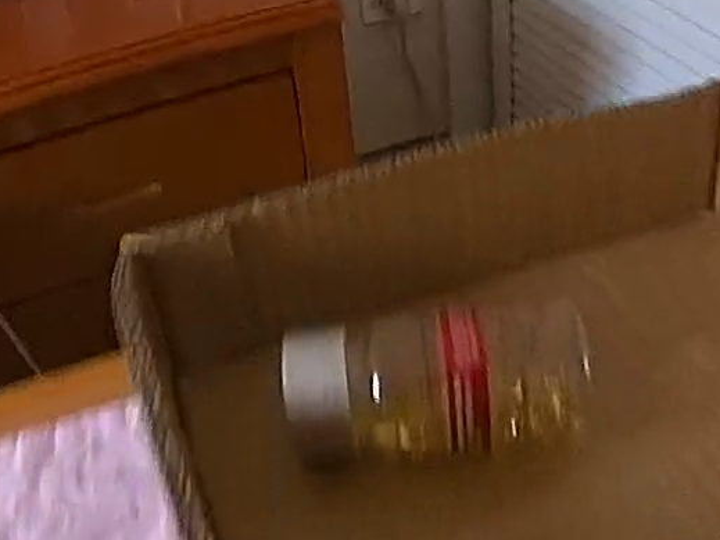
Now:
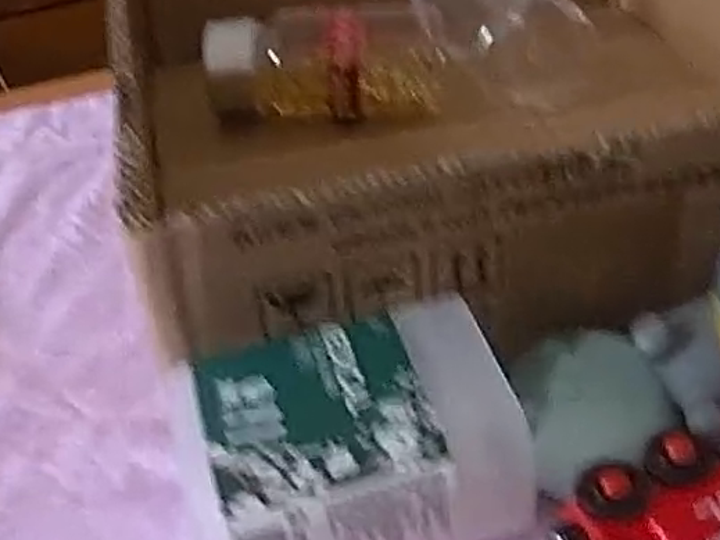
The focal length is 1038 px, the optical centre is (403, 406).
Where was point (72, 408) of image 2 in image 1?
out of view
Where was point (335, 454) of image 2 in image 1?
out of view
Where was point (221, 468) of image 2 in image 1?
out of view
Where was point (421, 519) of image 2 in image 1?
out of view
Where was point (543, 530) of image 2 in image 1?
out of view
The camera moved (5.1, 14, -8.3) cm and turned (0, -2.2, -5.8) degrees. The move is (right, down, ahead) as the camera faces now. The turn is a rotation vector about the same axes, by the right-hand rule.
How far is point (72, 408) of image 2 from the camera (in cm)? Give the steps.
Match in image 1: out of view, so can't triangulate
Depth by eye ~ 31.3 cm
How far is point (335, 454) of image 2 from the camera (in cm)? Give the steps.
Match in image 1: out of view, so can't triangulate
Depth by eye ~ 24.0 cm
